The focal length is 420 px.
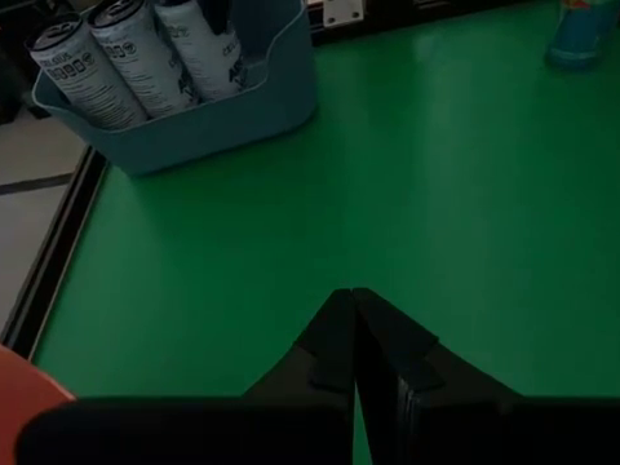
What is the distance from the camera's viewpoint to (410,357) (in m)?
0.069

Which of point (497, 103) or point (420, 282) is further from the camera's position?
point (497, 103)

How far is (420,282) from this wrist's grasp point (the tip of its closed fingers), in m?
0.226

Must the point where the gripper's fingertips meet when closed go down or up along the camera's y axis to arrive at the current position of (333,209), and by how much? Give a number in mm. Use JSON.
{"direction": "up", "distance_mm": 40}

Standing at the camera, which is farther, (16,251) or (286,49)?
(16,251)

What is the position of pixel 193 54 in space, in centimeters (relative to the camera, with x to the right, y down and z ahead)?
(-10.7, -16.2, 38.0)

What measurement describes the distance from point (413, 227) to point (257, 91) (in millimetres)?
191

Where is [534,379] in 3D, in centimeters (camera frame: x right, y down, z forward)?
(14.3, 9.4, 26.4)

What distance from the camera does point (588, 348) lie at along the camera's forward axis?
26.7cm

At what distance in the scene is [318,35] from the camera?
0.528 m

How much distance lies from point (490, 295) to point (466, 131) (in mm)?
171

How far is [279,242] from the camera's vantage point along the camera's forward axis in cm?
37.5

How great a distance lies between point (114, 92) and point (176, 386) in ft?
0.901

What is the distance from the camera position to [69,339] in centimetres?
37.0

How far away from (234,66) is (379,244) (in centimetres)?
22.0

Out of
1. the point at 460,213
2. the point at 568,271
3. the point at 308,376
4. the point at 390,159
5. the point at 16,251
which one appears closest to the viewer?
the point at 308,376

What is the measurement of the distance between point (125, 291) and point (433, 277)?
0.274m

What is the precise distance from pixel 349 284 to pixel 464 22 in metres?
0.362

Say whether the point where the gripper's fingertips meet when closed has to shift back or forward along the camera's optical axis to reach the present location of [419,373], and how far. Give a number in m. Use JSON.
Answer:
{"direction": "back", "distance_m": 0.047}

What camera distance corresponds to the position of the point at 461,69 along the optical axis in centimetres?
44.7

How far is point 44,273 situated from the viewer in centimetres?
40.4

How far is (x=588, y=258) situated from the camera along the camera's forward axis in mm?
300

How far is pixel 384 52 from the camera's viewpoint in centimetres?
49.5

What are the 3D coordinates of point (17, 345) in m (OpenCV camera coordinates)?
(-0.261, 0.101, 0.368)

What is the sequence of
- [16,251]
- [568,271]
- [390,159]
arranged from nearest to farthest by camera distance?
[568,271] → [390,159] → [16,251]

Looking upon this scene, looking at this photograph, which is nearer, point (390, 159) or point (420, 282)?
point (420, 282)

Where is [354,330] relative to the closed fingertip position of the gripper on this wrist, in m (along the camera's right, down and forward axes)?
(-0.001, -0.001, -0.028)
